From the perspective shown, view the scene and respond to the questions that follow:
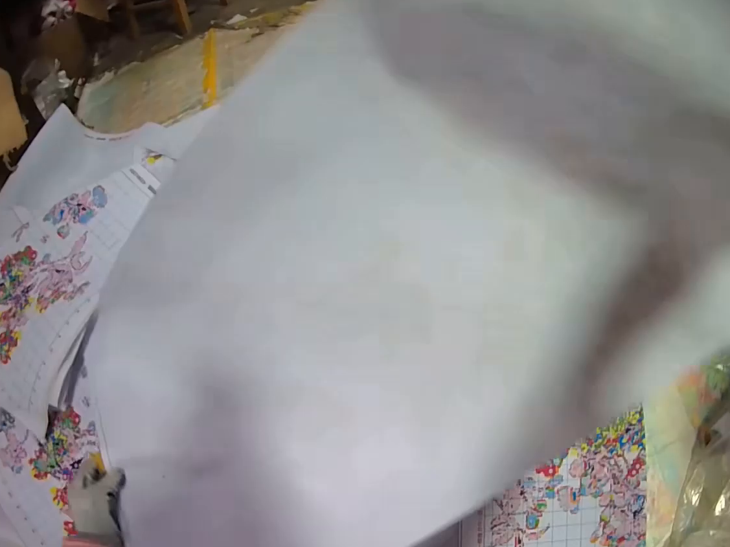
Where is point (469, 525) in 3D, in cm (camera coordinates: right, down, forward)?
(13.4, 34.2, 45.2)

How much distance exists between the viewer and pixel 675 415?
1.616 ft

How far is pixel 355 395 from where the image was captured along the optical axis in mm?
411

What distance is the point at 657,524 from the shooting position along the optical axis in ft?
1.361

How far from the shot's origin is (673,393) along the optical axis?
50.3 cm

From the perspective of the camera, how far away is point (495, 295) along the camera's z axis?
0.366 m

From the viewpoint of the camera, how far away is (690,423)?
18.88 inches

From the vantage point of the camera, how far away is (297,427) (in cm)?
42.4

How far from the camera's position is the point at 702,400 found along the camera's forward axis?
49.8 centimetres

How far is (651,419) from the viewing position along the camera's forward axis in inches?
19.70

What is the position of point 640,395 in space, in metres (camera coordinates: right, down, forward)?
(0.328, 0.139, 0.379)
